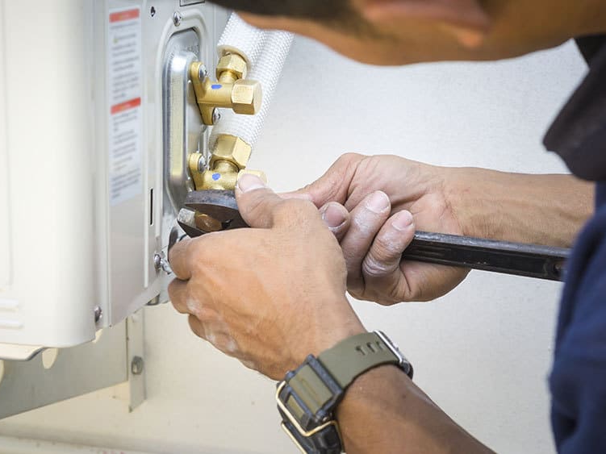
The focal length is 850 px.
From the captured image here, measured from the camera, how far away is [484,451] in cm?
50

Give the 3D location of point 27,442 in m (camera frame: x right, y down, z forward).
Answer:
(-0.37, 0.29, 1.13)

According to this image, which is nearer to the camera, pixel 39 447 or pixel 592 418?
pixel 592 418

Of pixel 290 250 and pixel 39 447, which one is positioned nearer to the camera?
pixel 290 250

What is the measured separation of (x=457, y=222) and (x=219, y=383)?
0.44 metres

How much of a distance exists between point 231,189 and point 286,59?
29 cm

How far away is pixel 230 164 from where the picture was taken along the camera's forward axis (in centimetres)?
74

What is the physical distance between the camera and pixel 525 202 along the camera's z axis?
0.75 metres

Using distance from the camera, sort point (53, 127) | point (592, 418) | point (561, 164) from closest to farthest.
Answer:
1. point (592, 418)
2. point (53, 127)
3. point (561, 164)

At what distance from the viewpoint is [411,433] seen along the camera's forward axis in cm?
50

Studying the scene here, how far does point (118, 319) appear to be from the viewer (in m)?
0.61

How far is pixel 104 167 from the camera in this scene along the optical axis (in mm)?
555

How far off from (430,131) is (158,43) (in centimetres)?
41

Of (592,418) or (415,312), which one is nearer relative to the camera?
(592,418)

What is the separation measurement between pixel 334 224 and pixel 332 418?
203mm

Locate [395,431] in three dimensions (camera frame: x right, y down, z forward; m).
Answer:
(0.05, 0.12, 0.50)

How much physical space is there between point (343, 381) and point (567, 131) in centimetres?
22

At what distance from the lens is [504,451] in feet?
3.35

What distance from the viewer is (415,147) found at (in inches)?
37.5

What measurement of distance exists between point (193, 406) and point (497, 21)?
862 millimetres

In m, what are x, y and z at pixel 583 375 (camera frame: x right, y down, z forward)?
(0.11, 0.06, 0.32)

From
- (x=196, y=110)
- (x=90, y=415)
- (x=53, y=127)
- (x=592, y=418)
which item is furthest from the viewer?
(x=90, y=415)

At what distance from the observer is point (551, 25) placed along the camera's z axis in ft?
1.04
